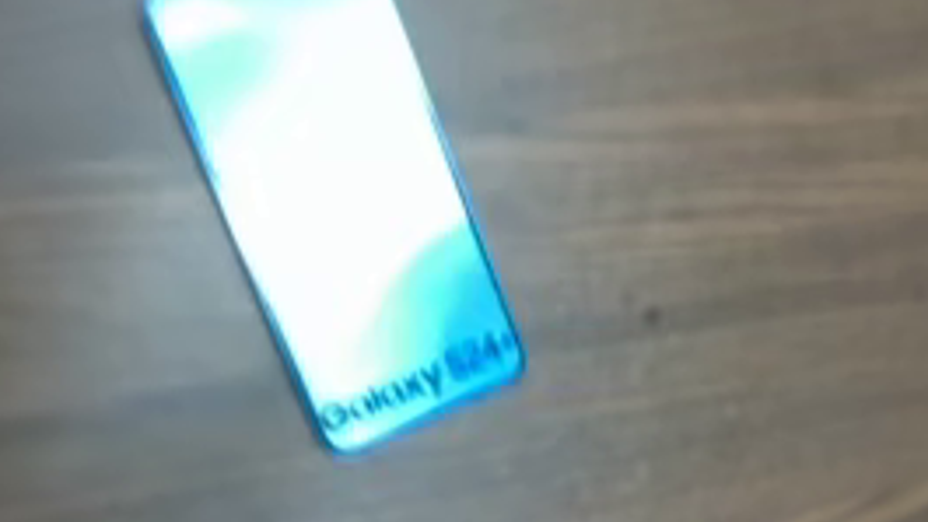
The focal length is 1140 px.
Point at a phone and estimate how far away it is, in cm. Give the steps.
Location: (281, 40)
Edge pixels: (228, 228), (447, 145)
Apparent size = sqrt((447 - 228)^2 + (228 - 145)^2) = 234 px
True size ≈ 7.5 cm
Depth = focal length * true size / apparent size = 1140 * 7.5 / 234 = 36.5 cm
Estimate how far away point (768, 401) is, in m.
0.443
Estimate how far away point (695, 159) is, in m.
0.423
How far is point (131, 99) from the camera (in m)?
0.349
